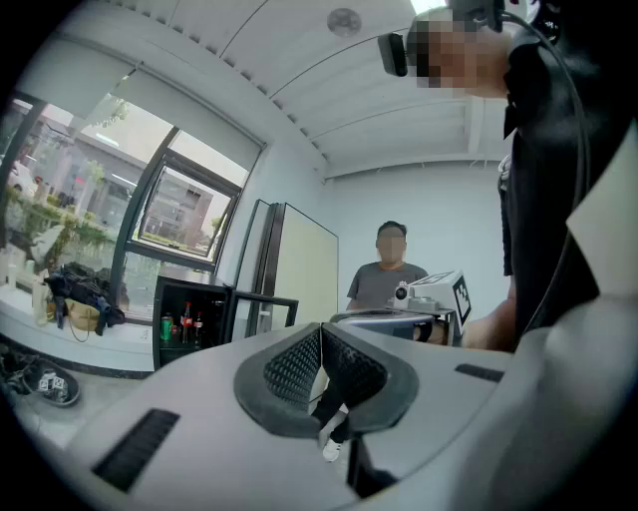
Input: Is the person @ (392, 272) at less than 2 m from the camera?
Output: yes
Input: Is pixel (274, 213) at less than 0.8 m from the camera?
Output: no
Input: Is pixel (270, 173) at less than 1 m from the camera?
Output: no
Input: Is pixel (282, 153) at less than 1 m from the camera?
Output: no
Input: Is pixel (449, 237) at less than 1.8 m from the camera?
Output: yes
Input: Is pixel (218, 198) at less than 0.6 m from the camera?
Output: no
